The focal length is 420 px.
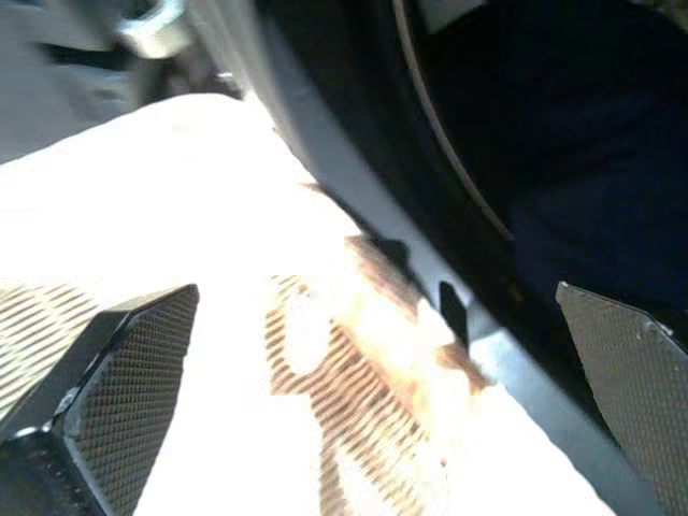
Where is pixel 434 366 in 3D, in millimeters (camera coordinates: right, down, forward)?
(50, 58, 224)

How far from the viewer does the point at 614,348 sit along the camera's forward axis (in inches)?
3.43

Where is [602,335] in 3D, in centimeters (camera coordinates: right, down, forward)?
(5.7, 1.7, 9.1)

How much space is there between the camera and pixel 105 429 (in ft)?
0.21

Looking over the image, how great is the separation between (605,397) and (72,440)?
10.1cm

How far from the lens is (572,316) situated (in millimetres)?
102

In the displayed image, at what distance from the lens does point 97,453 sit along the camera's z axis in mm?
63

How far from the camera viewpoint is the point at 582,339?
9.9 centimetres

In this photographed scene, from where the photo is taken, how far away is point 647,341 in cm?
7.8

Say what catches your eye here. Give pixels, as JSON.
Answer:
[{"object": "washing machine", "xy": [515, 161]}]

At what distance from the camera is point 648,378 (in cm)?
7.8

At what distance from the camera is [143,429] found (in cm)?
7.6
